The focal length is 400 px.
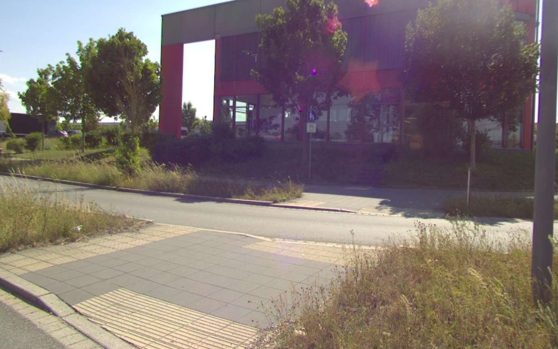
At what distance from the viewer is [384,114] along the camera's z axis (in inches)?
1014

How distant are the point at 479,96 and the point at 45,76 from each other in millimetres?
31233

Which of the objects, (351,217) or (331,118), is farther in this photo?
(331,118)

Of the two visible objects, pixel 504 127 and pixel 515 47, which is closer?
pixel 515 47

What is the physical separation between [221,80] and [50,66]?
1201 centimetres

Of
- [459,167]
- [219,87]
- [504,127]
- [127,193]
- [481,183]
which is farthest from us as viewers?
[219,87]

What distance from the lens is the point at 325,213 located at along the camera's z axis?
10702mm

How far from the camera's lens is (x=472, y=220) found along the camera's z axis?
947 cm

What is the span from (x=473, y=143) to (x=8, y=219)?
16.5 metres

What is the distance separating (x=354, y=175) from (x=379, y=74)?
9.75 metres

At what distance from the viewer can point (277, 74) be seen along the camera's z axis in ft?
62.6

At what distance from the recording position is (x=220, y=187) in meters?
14.7

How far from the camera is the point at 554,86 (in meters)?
3.22

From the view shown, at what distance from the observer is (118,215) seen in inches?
346

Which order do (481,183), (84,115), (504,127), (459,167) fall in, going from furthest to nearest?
(84,115)
(504,127)
(459,167)
(481,183)

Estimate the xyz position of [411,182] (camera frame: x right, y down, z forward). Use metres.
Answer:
(5.53, 0.30, 16.88)

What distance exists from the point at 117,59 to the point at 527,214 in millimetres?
23042

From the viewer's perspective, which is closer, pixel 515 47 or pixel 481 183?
pixel 515 47

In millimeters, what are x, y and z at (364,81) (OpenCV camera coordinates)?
(5410, -5723, 25329)

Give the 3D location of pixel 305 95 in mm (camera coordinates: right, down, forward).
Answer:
(1361, -3867, 20275)

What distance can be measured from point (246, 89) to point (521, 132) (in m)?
18.8

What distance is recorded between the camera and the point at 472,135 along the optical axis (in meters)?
19.7

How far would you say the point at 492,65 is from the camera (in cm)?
1746
